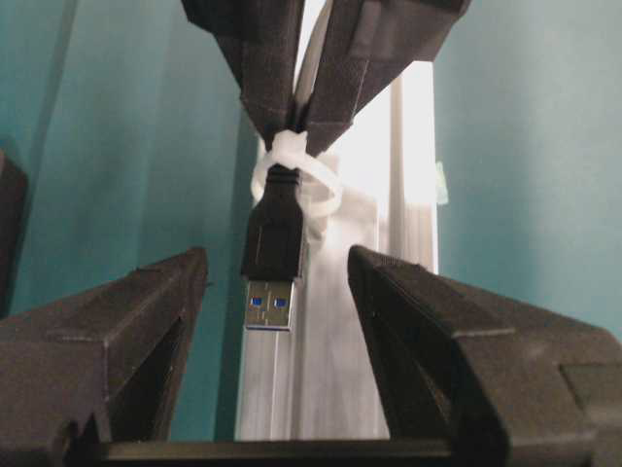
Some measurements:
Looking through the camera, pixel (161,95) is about 9.7 inches away.
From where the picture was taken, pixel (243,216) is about 8.9 inches away.
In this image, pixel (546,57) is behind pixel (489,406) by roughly 6.9 inches.
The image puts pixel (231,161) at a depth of 9.3 inches.
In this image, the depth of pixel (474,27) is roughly 10.0 inches.
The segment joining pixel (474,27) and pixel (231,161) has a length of 4.5 inches.
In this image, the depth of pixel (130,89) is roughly 9.7 inches.
